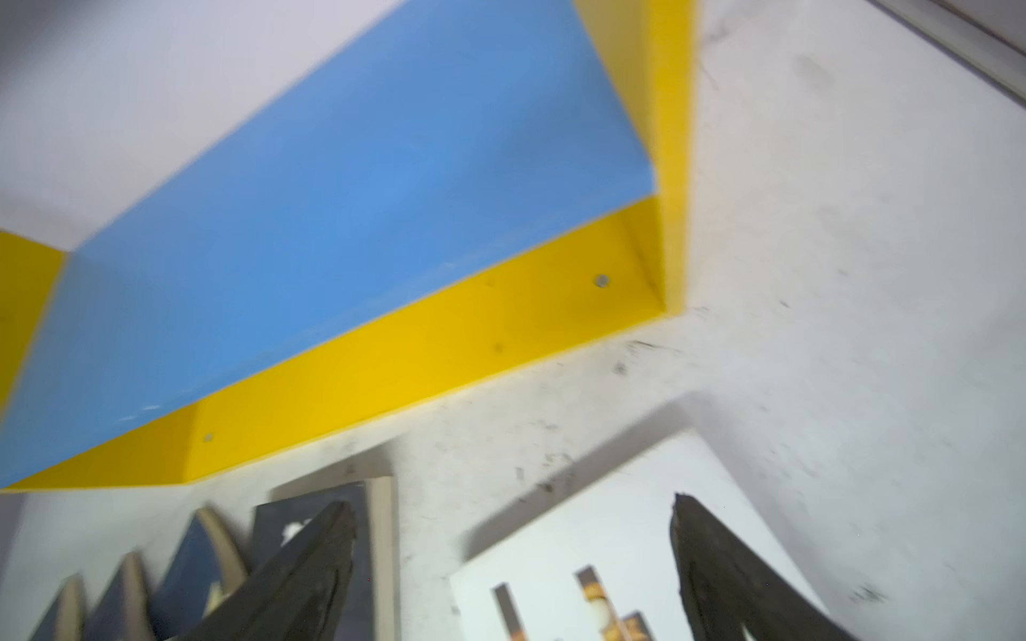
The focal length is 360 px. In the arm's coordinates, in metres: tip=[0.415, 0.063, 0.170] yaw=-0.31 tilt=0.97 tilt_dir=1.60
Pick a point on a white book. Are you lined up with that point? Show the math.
White book: at (604, 530)
Where the gripper would land if it went straight down: (611, 498)
Error right in the image ≈ -0.007 m
Error up in the image ≈ -0.016 m
Image right, in the arm's axes = (cos(yaw), sin(yaw)) = (cos(-0.31), sin(-0.31)) = (0.952, -0.305)
Image up, in the arm's axes = (-sin(yaw), cos(yaw)) = (0.305, 0.952)
Move = error right × image right + error up × image up = -0.007 × (0.952, -0.305) + (-0.016) × (0.305, 0.952) = (-0.012, -0.013) m
New position = tip + move = (0.415, 0.063) + (-0.012, -0.013) = (0.403, 0.050) m
Length of the move = √((-0.012)² + (-0.013)²) = 0.018 m
Lined up (within 0.02 m)? 0.018 < 0.02, so yes
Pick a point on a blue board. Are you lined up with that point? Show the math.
Blue board: at (454, 143)
Where the gripper would land if it went straight down: (611, 498)
Error right in the image ≈ -0.028 m
Error up in the image ≈ 0.144 m
Image right, in the arm's axes = (cos(yaw), sin(yaw)) = (cos(-0.31), sin(-0.31)) = (0.952, -0.305)
Image up, in the arm's axes = (-sin(yaw), cos(yaw)) = (0.305, 0.952)
Move = error right × image right + error up × image up = -0.028 × (0.952, -0.305) + 0.144 × (0.305, 0.952) = (0.017, 0.146) m
New position = tip + move = (0.415, 0.063) + (0.017, 0.146) = (0.432, 0.209) m
Length of the move = √(0.017² + 0.146²) = 0.147 m
Lined up (within 0.02 m)? 0.147 ≥ 0.02, so no
